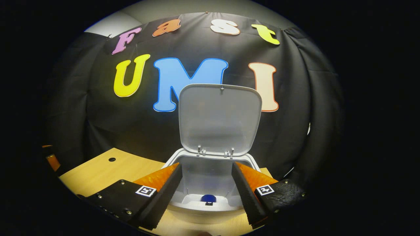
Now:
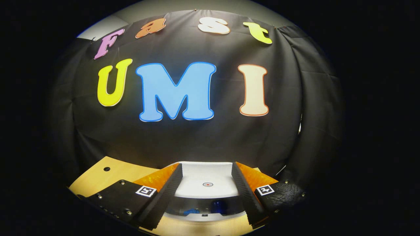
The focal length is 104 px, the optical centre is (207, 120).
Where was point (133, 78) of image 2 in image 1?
[150, 71]
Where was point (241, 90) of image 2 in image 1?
[252, 86]
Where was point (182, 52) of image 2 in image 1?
[197, 50]
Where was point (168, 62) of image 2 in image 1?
[184, 58]
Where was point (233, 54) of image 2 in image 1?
[243, 53]
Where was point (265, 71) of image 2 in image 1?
[274, 69]
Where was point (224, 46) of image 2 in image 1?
[236, 45]
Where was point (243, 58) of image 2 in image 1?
[253, 57]
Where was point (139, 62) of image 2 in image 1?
[156, 56]
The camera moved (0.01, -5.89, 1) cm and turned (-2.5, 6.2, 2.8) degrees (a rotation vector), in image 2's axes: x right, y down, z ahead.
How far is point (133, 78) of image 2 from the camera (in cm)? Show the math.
In image 1: (150, 71)
Lens distortion: too large to triangulate
Estimated depth ≈ 36.6 cm
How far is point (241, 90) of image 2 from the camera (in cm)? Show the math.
In image 1: (252, 86)
Lens distortion: too large to triangulate
Estimated depth ≈ 44.7 cm
